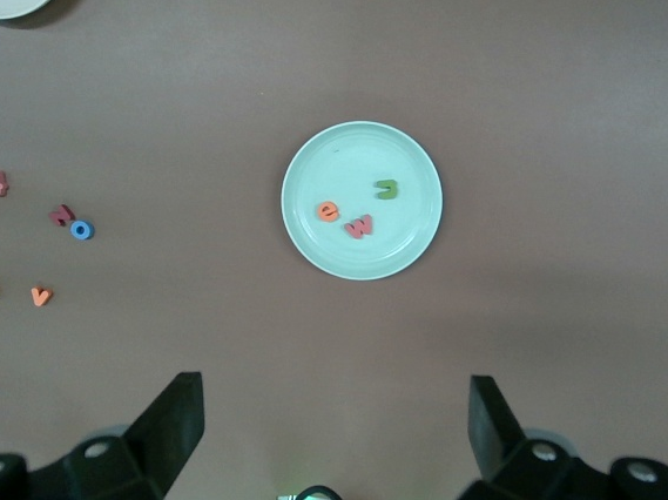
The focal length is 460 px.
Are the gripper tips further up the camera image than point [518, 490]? yes
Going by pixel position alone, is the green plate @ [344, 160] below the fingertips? no
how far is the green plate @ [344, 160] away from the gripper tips 43.1 cm
